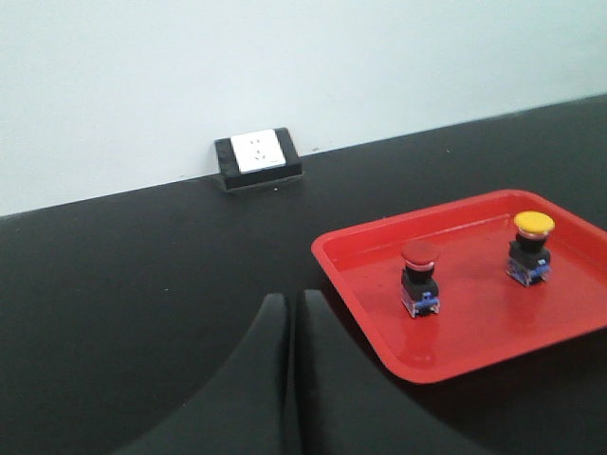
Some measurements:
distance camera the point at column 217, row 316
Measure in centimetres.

54.4cm.

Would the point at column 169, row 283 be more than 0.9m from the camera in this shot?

no

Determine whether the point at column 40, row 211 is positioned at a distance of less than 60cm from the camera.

no

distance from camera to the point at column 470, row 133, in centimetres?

Its depth is about 96.9cm.

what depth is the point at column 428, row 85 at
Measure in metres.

Its depth is about 0.973m.

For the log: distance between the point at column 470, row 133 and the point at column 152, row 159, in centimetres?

Around 63.9cm, point to point.

